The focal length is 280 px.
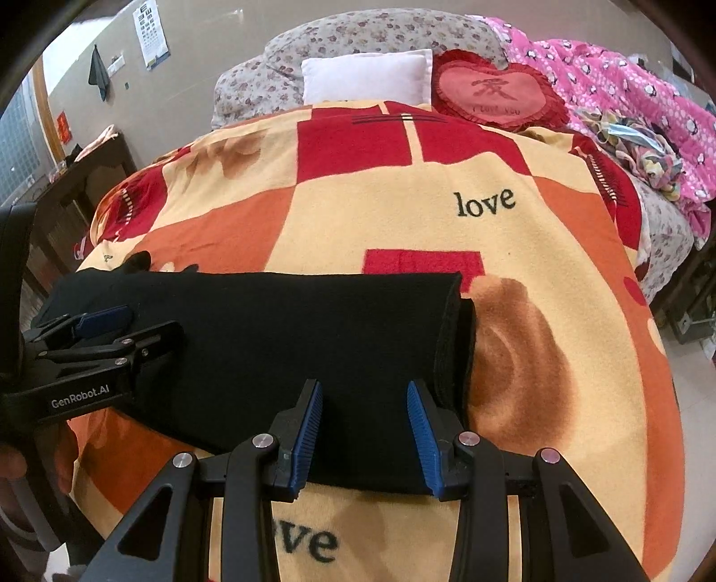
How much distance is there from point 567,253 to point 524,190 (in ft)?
0.217

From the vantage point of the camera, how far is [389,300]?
14.5 cm

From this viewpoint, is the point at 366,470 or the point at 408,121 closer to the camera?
the point at 366,470

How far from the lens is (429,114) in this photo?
259 mm

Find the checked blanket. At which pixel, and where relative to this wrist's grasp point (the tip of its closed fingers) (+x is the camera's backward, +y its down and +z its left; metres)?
(403,224), offset (-0.084, -0.112, -0.034)

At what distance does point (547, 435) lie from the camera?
109 mm

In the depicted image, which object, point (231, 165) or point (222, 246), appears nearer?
point (222, 246)

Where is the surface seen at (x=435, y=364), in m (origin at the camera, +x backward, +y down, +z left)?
(-0.125, 0.022, -0.035)

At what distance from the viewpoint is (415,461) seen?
107 mm

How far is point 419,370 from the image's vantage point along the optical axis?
0.412 feet

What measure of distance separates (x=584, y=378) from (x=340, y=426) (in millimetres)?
139

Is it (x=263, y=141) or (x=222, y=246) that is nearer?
(x=222, y=246)

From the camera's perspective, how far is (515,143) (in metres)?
0.225

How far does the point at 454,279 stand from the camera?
0.461 feet

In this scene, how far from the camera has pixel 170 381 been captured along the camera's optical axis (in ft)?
0.470

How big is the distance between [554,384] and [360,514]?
0.122m

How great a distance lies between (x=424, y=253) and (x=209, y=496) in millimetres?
193

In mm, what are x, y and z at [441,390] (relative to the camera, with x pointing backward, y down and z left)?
(-120, 33, -37)
